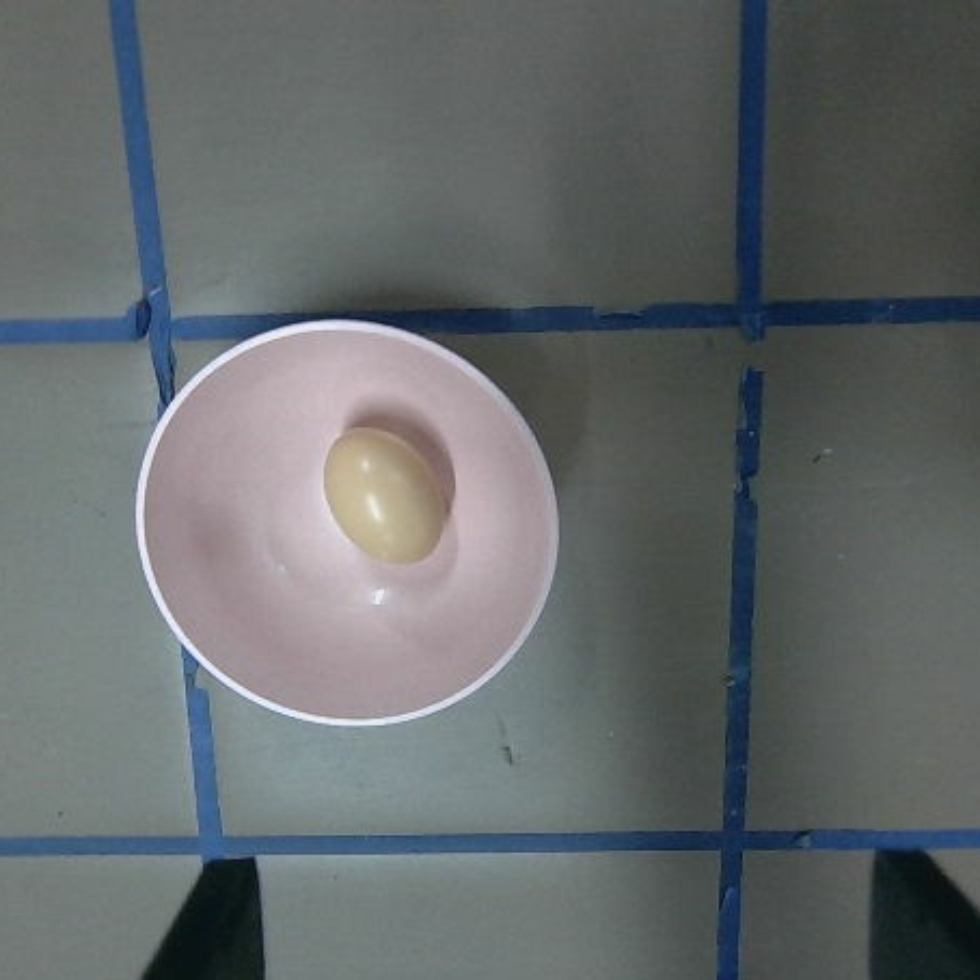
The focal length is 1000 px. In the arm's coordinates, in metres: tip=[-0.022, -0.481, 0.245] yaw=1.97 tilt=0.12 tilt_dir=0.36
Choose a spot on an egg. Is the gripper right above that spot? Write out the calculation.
Egg: at (385, 501)
Where the gripper would land: (518, 532)
Error right in the image ≈ -0.051 m
Error up in the image ≈ 0.013 m
Image right, in the arm's axes = (cos(yaw), sin(yaw)) = (cos(1.97), sin(1.97)) = (-0.389, 0.921)
Image up, in the arm's axes = (-sin(yaw), cos(yaw)) = (-0.921, -0.389)
Move = error right * image right + error up * image up = -0.051 * (-0.389, 0.921) + 0.013 * (-0.921, -0.389) = (0.008, -0.052) m
Goal = tip + move = (-0.022, -0.481) + (0.008, -0.052) = (-0.014, -0.533) m
Distance to move = sqrt(0.008^2 + (-0.052)^2) = 0.053 m
Lined up (within 0.02 m)? 0.053 >= 0.02, so no
